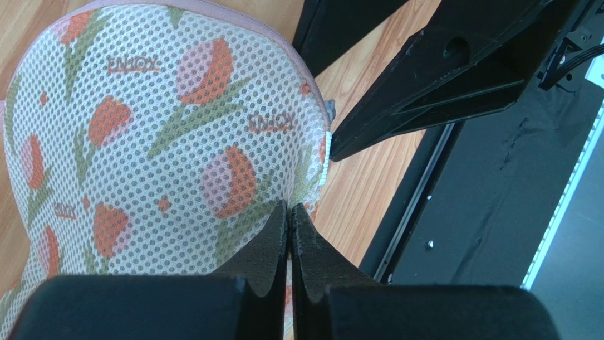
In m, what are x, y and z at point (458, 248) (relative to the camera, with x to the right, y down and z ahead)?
(0.129, 0.064, 0.301)

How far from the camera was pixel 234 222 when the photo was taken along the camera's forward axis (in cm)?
14.8

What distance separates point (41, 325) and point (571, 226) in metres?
0.400

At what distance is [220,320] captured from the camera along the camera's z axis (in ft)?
0.103

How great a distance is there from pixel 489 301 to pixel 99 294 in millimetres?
35

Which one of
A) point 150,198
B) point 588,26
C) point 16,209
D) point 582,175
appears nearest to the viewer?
point 150,198

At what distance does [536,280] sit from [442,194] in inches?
4.91

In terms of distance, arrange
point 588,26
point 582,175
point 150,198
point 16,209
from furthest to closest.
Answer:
point 582,175 → point 588,26 → point 16,209 → point 150,198

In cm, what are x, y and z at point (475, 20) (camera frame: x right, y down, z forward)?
(4.4, -3.8, 9.1)

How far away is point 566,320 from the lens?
1.099 ft

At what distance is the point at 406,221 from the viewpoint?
0.961 ft

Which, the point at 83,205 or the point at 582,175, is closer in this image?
the point at 83,205

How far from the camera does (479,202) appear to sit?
0.303 metres

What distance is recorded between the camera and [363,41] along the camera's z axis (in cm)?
26.9

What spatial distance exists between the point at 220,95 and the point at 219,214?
0.049 meters

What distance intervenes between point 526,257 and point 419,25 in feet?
0.716

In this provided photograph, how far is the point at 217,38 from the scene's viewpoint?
0.149m

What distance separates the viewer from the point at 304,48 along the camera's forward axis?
0.156 meters

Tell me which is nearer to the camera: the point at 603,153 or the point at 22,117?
the point at 22,117

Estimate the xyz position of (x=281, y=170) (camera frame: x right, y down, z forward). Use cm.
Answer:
(-0.9, 0.0, 15.0)

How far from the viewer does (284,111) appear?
15.0 centimetres

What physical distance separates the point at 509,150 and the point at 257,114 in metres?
0.248

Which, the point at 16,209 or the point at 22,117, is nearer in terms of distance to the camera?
the point at 22,117
